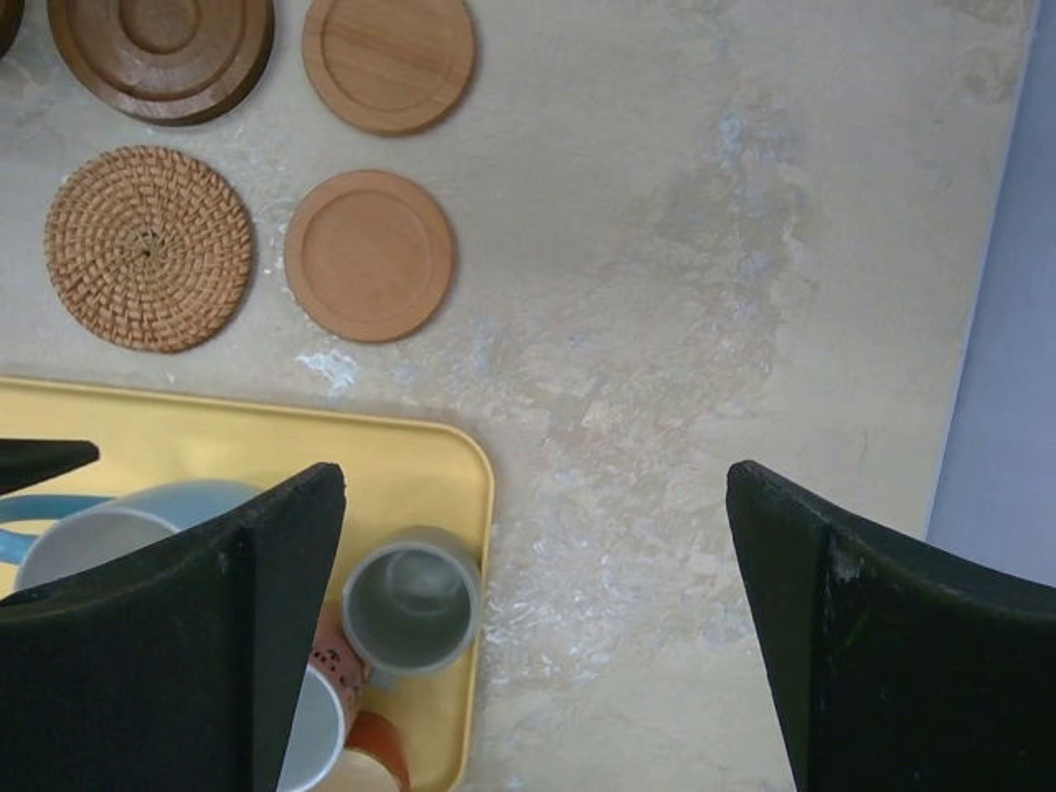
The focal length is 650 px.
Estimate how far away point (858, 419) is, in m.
0.367
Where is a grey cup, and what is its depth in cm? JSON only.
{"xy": [413, 594], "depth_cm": 35.7}
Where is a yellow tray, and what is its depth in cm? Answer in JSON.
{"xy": [413, 471], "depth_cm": 35.6}
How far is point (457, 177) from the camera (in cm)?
34.9
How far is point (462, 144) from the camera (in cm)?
34.7
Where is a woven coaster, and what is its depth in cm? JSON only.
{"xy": [149, 243], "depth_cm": 34.0}
